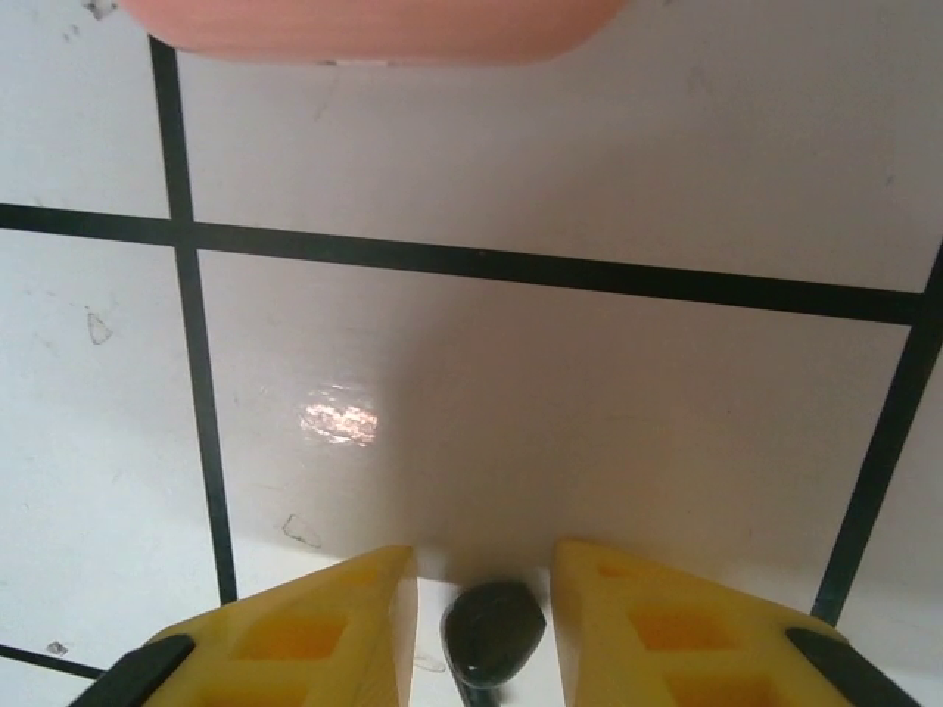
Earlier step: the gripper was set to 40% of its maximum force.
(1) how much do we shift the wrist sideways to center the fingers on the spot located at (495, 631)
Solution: right by 0.002m
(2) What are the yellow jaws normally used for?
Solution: Gripping
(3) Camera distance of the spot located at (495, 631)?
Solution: 0.089m
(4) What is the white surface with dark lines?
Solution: A tiled surface
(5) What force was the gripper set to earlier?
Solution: 40% of maximum
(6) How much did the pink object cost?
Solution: Can't tell from the photo
